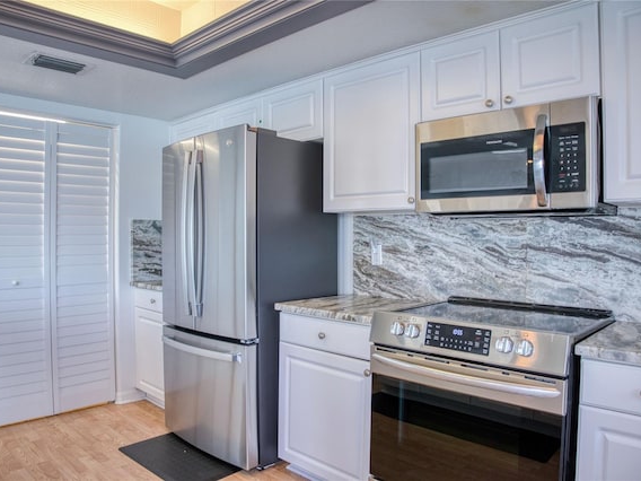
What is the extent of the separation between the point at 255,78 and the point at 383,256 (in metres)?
1.27

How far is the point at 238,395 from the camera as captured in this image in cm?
244

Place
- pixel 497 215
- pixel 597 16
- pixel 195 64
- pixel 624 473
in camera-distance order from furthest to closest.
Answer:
pixel 195 64
pixel 497 215
pixel 597 16
pixel 624 473

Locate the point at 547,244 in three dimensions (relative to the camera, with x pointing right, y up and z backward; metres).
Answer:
(1.01, -0.02, -2.17)

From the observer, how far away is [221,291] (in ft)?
8.22

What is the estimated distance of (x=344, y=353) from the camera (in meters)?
2.19

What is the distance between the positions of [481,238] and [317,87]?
122 cm

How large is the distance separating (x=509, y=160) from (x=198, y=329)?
179 centimetres

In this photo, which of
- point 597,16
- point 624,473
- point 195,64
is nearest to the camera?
point 624,473

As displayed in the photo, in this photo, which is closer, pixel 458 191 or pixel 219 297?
pixel 458 191

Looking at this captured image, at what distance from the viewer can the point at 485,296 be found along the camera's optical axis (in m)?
2.35

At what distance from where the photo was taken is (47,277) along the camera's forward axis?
3.25 m

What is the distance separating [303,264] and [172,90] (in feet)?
4.68

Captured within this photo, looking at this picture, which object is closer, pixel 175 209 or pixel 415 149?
pixel 415 149

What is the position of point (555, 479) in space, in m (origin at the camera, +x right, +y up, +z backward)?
(0.74, -0.76, -1.54)

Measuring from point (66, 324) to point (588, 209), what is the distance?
3240 millimetres

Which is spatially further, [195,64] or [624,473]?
[195,64]

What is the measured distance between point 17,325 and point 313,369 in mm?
2118

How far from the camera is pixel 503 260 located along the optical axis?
2300 millimetres

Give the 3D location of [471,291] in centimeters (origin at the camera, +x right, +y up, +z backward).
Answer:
(74, -25, -240)

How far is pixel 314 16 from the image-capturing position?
2.01 meters

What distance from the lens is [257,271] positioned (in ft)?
7.92

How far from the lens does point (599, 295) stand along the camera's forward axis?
2.04 m
